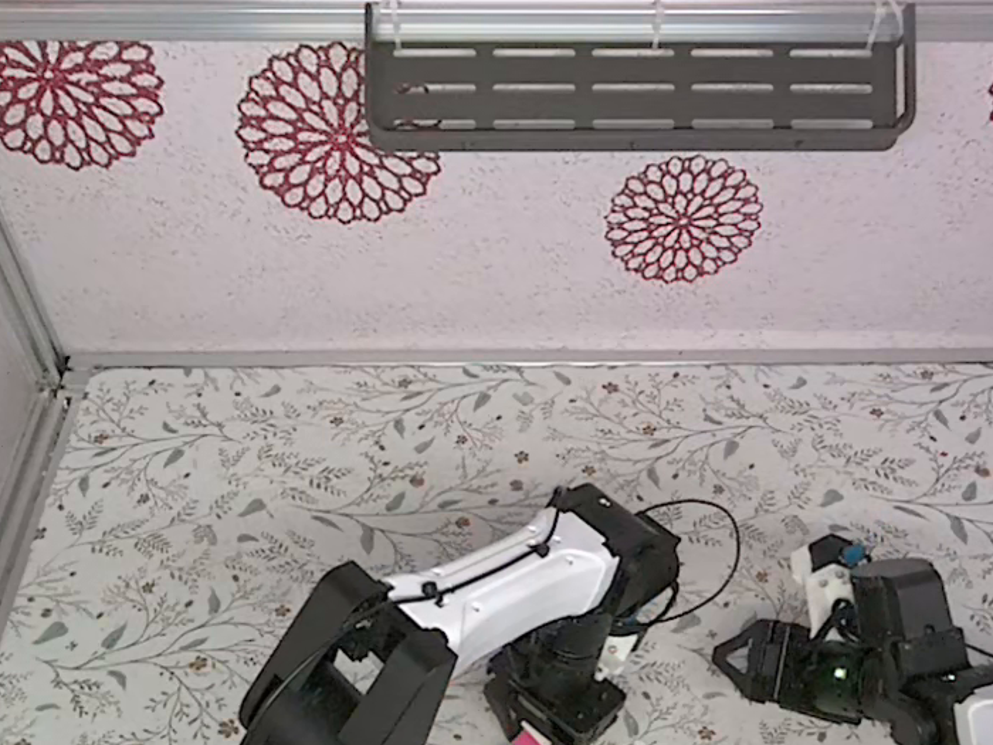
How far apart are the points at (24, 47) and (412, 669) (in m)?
0.761
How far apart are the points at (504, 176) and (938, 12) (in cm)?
43.2
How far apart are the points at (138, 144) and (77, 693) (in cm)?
54.1
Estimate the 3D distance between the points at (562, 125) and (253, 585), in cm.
52.9
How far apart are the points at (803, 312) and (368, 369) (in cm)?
52.0
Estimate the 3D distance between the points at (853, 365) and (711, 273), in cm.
20.6
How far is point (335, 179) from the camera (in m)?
1.105
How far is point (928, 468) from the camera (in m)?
1.142
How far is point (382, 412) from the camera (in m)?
1.195
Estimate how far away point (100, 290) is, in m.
1.206
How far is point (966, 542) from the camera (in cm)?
108.3
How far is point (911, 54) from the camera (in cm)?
92.8
